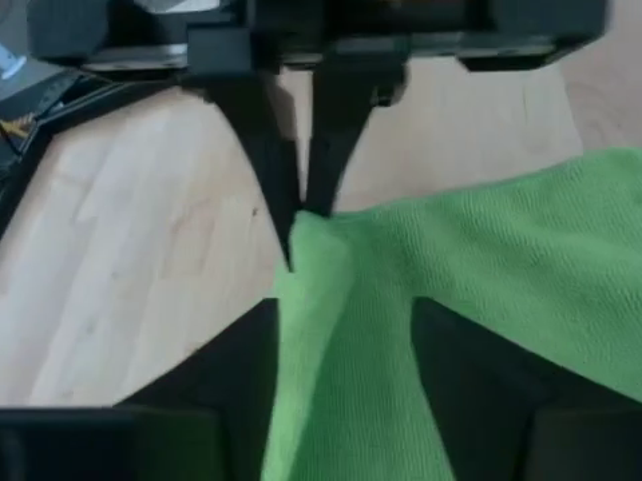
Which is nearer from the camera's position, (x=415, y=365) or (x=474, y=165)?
(x=415, y=365)

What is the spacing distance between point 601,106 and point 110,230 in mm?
364

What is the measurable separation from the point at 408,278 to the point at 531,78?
0.466ft

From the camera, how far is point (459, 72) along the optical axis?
283 mm

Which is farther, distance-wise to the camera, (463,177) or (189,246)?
(189,246)

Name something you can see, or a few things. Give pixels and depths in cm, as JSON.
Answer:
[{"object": "bright green microfiber towel", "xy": [506, 294], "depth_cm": 20.0}, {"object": "pale wooden table", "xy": [118, 281], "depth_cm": 33.1}]

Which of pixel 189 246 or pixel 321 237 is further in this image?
pixel 189 246

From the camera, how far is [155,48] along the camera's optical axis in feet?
0.498

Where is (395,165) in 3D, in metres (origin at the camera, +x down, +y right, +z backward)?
(-0.046, 0.045, -0.268)

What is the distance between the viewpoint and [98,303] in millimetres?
327

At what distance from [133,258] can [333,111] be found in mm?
251

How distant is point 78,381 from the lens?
0.295 m

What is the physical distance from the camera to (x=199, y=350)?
2.97 inches

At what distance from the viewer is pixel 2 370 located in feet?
1.113

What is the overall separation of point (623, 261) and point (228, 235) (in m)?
0.226

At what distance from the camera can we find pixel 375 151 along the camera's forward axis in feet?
0.921

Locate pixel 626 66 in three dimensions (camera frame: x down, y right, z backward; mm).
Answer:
(-92, 161, -232)

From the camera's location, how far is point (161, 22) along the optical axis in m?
0.149
